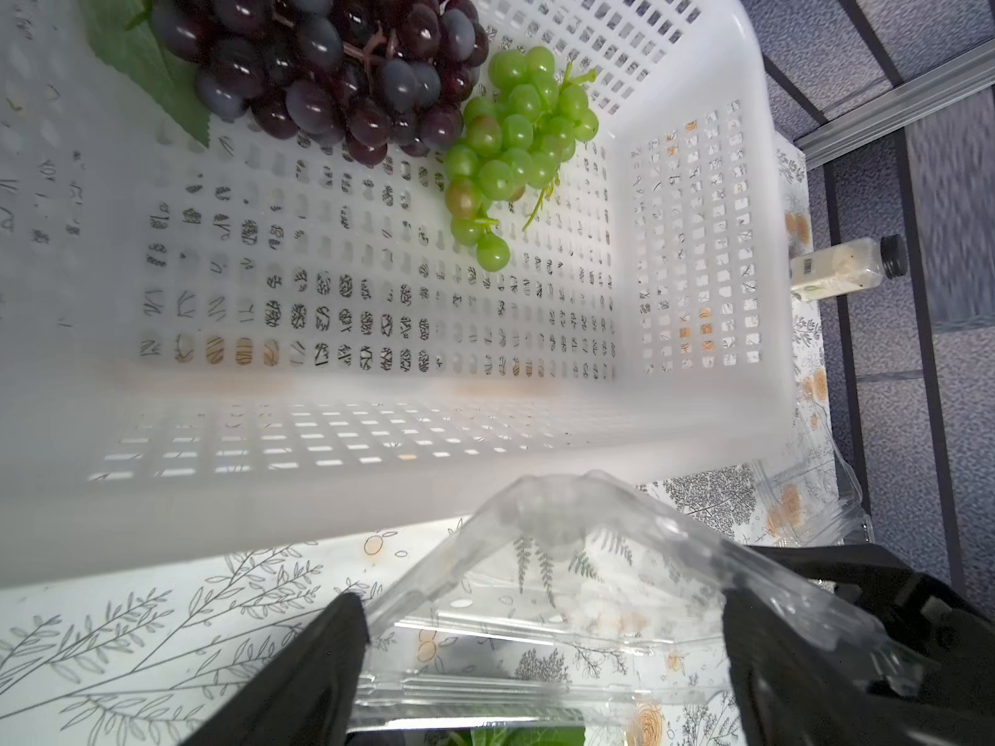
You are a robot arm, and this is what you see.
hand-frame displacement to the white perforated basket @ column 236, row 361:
left by 12 cm; up by 1 cm; forward by 9 cm
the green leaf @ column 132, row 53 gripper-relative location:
left by 14 cm; up by 11 cm; forward by 11 cm
